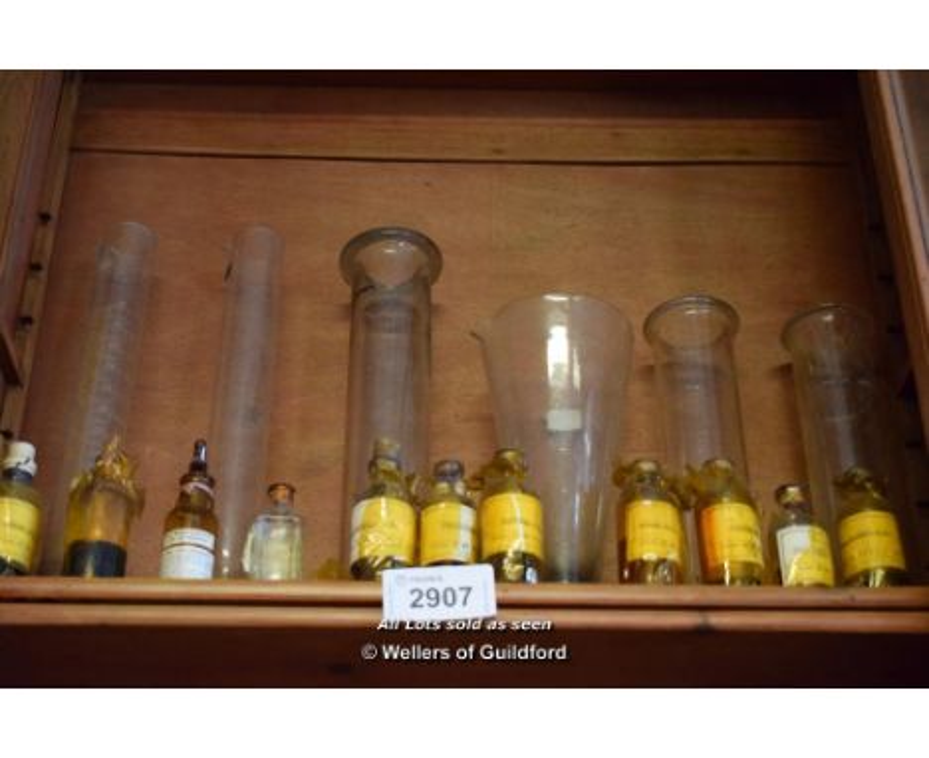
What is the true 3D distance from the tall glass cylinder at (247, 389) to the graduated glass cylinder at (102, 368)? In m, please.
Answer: The distance separating the tall glass cylinder at (247, 389) and the graduated glass cylinder at (102, 368) is roughly 0.12 m.
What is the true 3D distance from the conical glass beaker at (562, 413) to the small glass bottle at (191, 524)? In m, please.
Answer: The distance separating the conical glass beaker at (562, 413) and the small glass bottle at (191, 524) is roughly 0.30 m.
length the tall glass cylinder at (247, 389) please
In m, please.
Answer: The longest measurement of the tall glass cylinder at (247, 389) is around 0.29 m.
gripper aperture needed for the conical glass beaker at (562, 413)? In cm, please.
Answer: The estimated width of the conical glass beaker at (562, 413) is 10 cm.
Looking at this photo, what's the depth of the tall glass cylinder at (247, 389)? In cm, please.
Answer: Relative to the camera, the tall glass cylinder at (247, 389) sits at a depth of 164 cm.
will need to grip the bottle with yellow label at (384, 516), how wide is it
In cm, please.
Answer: The estimated width of the bottle with yellow label at (384, 516) is 5 cm.
